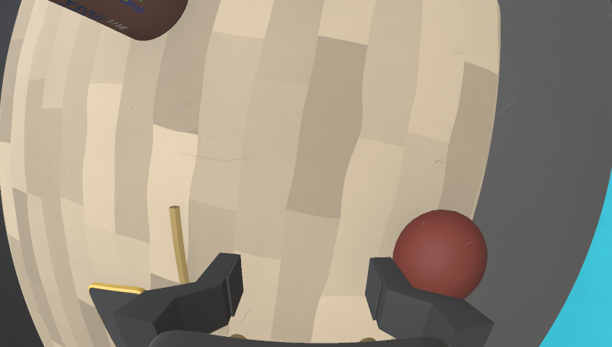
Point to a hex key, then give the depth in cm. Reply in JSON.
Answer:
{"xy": [178, 244], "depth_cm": 15.7}

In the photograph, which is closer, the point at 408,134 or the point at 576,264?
the point at 408,134

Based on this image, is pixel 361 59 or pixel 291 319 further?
pixel 291 319

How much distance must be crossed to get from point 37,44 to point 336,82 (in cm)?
26.5

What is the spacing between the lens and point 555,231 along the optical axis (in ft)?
0.56

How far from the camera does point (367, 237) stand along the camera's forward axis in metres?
0.16

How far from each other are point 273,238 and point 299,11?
0.14 meters

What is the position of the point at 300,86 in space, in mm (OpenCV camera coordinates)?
(-3, -50, 148)

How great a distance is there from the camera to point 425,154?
15.6 centimetres

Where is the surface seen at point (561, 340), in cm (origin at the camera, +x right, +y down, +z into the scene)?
(40.1, 26.1, 22.5)

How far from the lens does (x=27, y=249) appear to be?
16.7 centimetres

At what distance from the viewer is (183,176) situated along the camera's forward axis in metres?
0.16

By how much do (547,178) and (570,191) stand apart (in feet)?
0.15

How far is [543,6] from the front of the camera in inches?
5.33

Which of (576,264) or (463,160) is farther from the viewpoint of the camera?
(576,264)

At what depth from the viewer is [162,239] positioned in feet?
0.54

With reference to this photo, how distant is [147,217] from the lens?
0.16 m

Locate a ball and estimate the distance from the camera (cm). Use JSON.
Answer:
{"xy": [442, 253], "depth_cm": 11.4}

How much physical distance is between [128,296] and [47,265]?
0.391 feet
